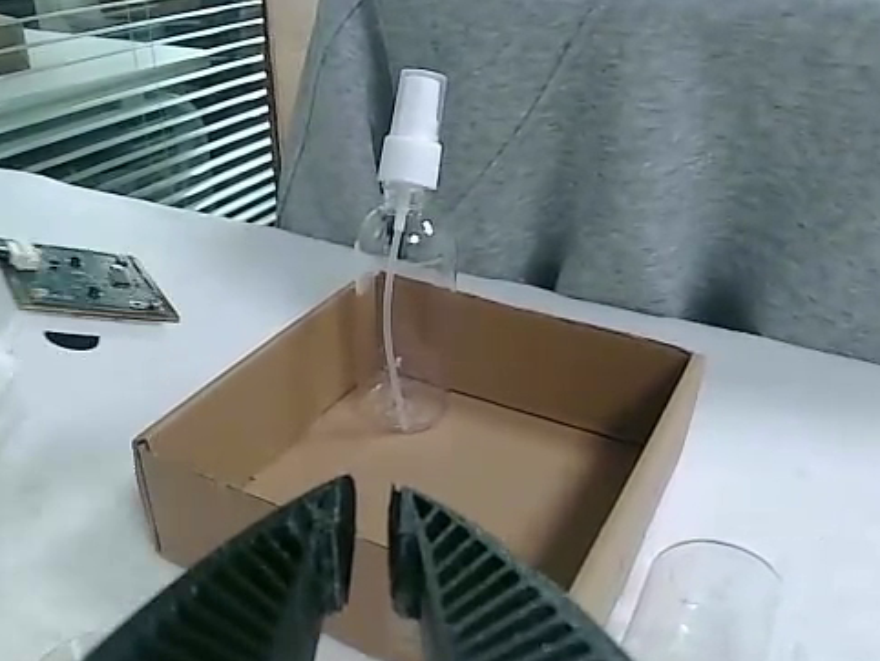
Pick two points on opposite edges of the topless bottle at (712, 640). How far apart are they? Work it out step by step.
Actual size ≈ 4.6 cm
Opposite edges: (629, 621), (769, 653)
Size in the image = sqrt((769 - 629)^2 + (653 - 621)^2) = 144 px
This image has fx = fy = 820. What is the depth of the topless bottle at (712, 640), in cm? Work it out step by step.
Distance = focal length * actual size / size in the image = 820 * 4.6 / 144 = 26.2 cm
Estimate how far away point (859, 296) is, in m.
0.426
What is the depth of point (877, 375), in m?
0.439
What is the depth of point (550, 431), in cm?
37.7
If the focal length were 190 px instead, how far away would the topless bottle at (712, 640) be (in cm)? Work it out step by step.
Distance = focal length * actual size / size in the image = 190 * 4.6 / 144 = 6.1 cm
